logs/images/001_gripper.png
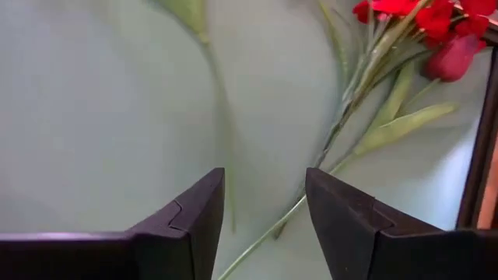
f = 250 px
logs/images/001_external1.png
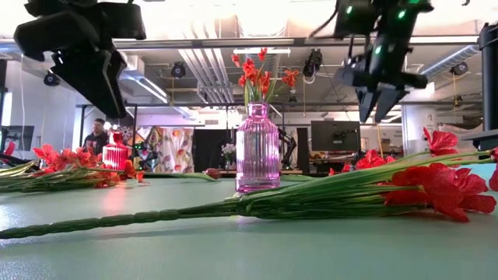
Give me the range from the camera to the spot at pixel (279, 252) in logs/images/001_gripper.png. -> Approx. 8.8 inches
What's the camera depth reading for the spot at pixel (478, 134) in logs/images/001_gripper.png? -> Approx. 9.5 inches
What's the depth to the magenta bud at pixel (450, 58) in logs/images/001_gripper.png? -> Approx. 9.3 inches
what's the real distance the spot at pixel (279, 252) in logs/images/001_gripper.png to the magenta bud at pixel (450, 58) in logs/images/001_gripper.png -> Approx. 9.5 inches
